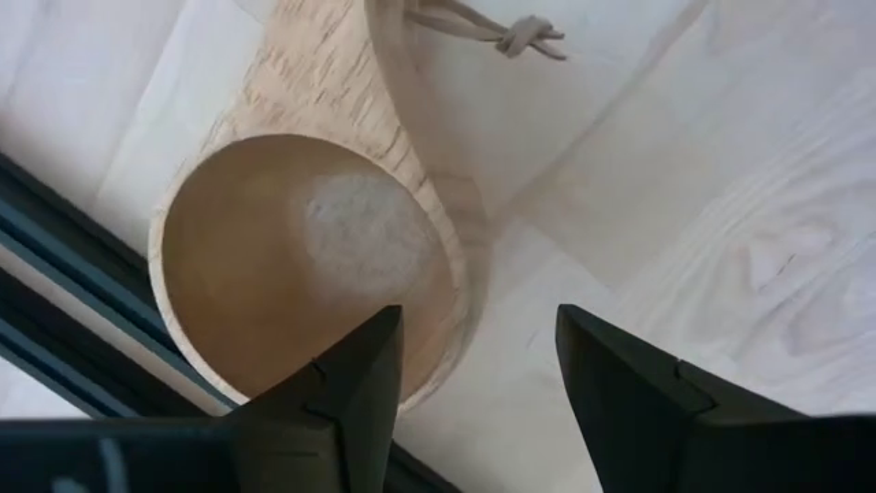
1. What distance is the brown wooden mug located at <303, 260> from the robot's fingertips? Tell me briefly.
Something like 95 millimeters.
